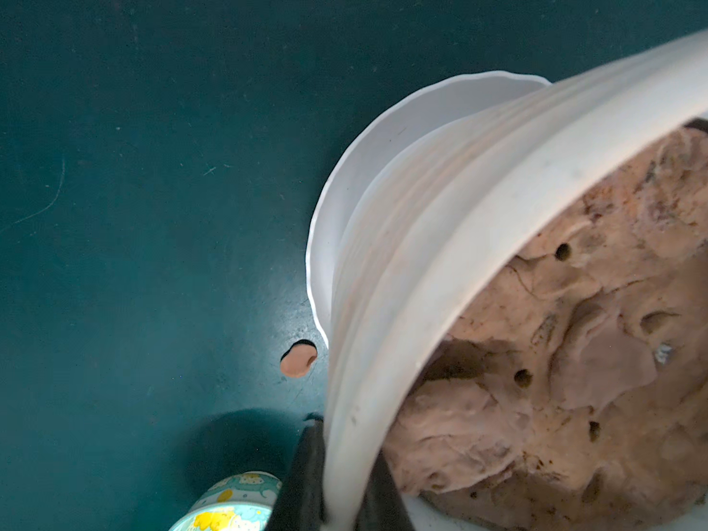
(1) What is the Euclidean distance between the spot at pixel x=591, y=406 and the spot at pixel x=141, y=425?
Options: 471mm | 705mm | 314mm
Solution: 314mm
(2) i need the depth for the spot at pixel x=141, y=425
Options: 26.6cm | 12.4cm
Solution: 26.6cm
